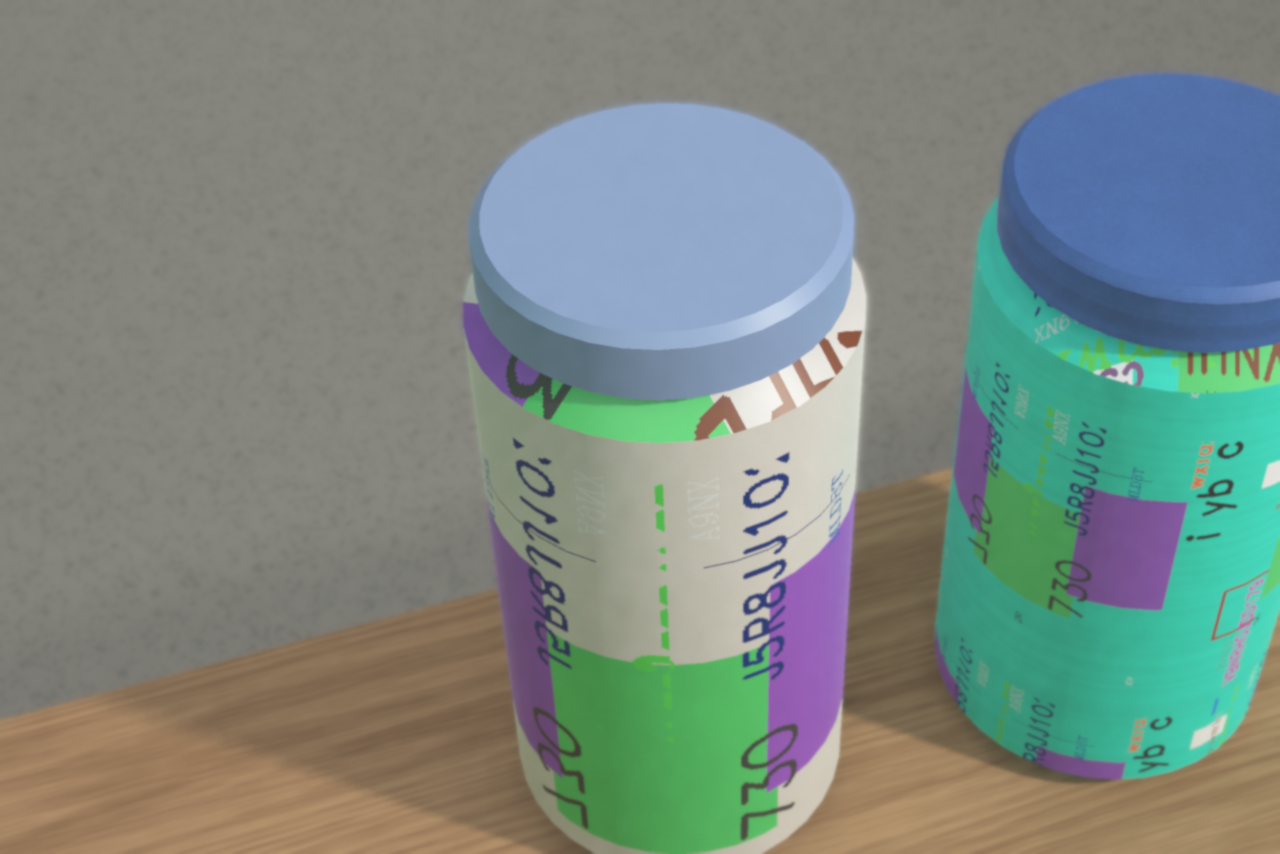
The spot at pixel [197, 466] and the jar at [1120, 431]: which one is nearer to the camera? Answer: The jar at [1120, 431].
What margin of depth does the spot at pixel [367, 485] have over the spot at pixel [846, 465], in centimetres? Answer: 141.1 cm.
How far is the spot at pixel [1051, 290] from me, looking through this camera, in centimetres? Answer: 34.5 cm.
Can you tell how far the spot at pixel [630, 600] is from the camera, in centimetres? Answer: 34.8 cm.
